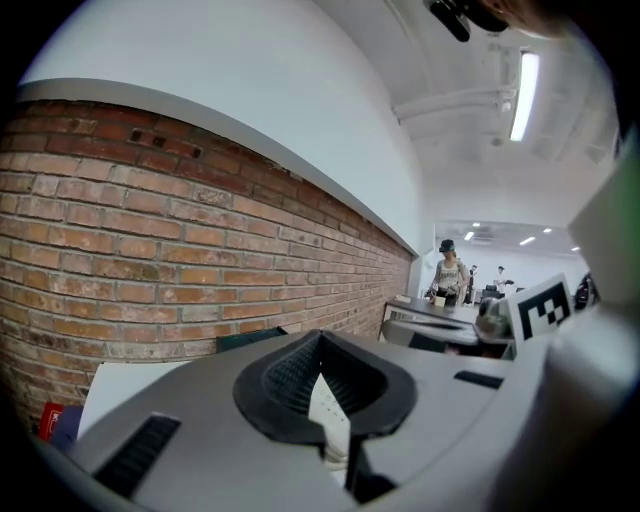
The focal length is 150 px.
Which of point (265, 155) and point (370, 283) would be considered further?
point (370, 283)

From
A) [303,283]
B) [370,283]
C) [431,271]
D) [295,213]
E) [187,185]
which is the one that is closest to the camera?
[187,185]

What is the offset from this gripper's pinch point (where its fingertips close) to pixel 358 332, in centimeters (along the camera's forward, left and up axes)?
(104.9, -30.3, -58.6)

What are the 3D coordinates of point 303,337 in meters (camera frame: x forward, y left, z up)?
(0.096, 0.012, -0.056)

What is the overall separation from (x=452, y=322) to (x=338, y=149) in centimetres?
172.3

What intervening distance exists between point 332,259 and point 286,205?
38.1cm

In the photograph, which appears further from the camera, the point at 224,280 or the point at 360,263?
the point at 360,263

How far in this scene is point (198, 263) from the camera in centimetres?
36.5

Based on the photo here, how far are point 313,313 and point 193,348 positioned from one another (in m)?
0.533

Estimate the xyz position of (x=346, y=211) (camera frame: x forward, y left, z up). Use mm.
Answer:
(872, -151, 266)

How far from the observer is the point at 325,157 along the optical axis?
50.5 centimetres

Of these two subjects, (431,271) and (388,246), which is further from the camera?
(431,271)

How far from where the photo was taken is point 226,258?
0.426m

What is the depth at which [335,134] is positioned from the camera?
537 millimetres

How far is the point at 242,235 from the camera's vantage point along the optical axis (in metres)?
0.459

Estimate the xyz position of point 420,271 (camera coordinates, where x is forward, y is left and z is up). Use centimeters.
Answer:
(246.7, -181.8, -28.4)

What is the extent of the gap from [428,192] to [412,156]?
42.51 inches

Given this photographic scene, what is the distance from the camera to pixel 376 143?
2.777ft

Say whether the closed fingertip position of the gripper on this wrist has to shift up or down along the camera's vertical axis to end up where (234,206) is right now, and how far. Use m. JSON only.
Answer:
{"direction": "up", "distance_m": 0.211}

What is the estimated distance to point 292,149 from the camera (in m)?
0.398

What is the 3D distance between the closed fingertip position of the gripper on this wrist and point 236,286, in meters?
0.450

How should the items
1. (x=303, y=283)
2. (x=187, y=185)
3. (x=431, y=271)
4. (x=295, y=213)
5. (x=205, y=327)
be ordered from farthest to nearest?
1. (x=431, y=271)
2. (x=303, y=283)
3. (x=295, y=213)
4. (x=205, y=327)
5. (x=187, y=185)

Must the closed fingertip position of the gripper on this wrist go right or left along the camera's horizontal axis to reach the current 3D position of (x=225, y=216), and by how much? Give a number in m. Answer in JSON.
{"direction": "left", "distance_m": 0.302}

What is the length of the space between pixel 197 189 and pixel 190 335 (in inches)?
17.18

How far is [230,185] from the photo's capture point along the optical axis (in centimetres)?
40.9

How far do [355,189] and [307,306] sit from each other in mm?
604

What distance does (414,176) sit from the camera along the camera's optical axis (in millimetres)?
1864
